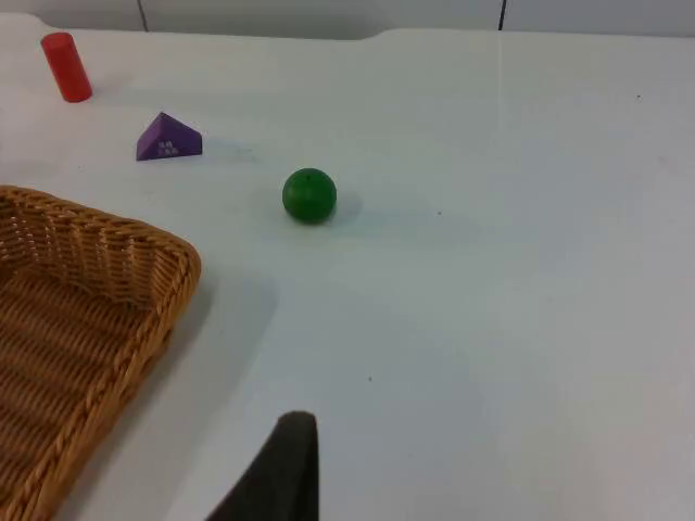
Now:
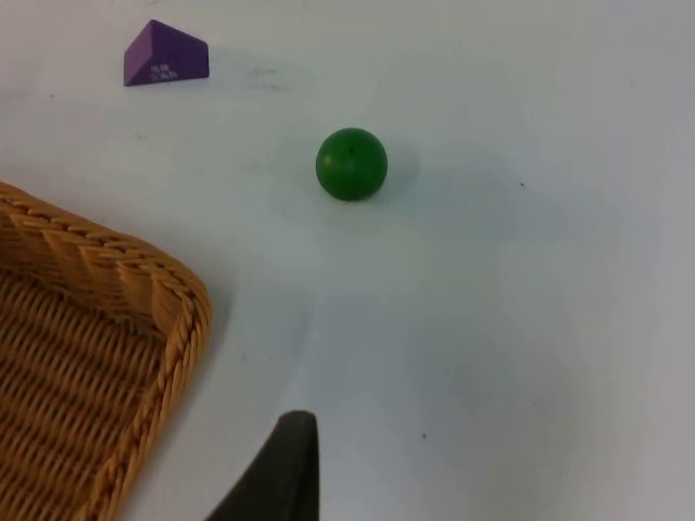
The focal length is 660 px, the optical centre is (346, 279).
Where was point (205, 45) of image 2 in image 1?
[200, 135]
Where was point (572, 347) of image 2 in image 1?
[483, 314]
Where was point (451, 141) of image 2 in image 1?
[385, 189]
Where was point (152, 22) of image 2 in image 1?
[161, 114]
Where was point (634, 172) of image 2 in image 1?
[521, 204]
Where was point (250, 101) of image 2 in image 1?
[232, 168]
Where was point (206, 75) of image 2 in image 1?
[200, 153]
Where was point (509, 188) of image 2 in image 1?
[430, 216]
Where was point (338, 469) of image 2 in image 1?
[298, 403]
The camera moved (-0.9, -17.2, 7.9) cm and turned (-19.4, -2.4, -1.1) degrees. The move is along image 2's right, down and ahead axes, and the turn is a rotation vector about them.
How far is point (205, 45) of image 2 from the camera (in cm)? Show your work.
Match in image 1: (200, 135)
Lens distortion: small
With the camera's turn undone = (200, 135) rotated by (19.4, 2.4, 1.1) degrees = (215, -129)
Parallax in y = -129 − 45 = -174 px
Pixels from centre = -129 − 279 = -408 px
Depth = (focal length × move down − pixels from centre × move ahead) ÷ parallax = (660 × (-17.2) − (-408) × 7.9) ÷ (-174) = (-11352 − (-3223.2)) ÷ (-174) = -8128.8 ÷ (-174) = 46.7 cm
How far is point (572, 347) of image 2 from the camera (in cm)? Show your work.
Match in image 1: (483, 314)
Lens distortion: small
With the camera's turn undone = (483, 314) rotated by (19.4, 2.4, 1.1) degrees = (520, 87)
Parallax in y = 87 − 347 = -260 px
Pixels from centre = 87 − 279 = -192 px
Depth = (focal length × move down − pixels from centre × move ahead) ÷ parallax = (660 × (-17.2) − (-192) × 7.9) ÷ (-260) = (-11352 − (-1516.8)) ÷ (-260) = -9835.2 ÷ (-260) = 37.8 cm
